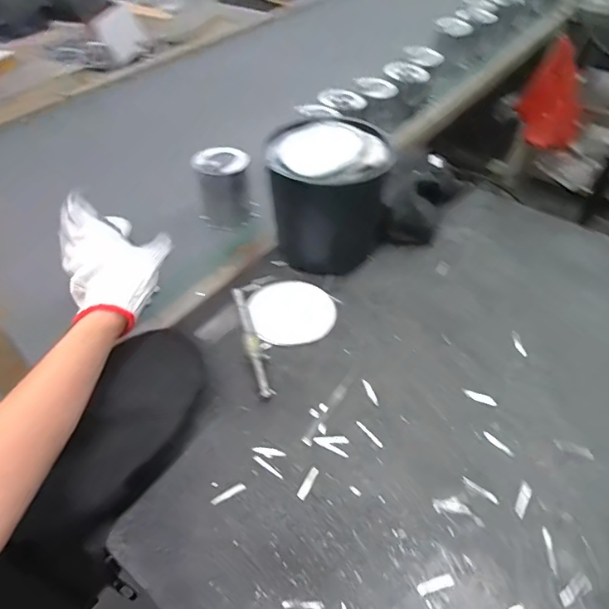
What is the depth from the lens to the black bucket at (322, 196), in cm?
71.3
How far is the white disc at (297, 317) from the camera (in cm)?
67.4
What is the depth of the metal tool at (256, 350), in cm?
63.2
